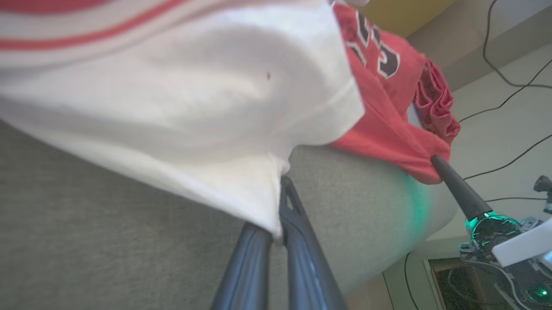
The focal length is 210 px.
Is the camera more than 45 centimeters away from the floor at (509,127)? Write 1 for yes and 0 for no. 1
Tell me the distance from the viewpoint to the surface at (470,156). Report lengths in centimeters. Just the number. 72.4
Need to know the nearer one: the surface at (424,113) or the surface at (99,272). surface at (99,272)
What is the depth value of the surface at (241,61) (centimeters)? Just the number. 8.0
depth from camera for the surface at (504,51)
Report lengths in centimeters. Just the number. 60.0
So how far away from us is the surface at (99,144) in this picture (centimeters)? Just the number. 6.9
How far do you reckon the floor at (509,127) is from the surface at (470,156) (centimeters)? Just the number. 14.0
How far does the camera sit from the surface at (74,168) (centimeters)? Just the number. 7.2
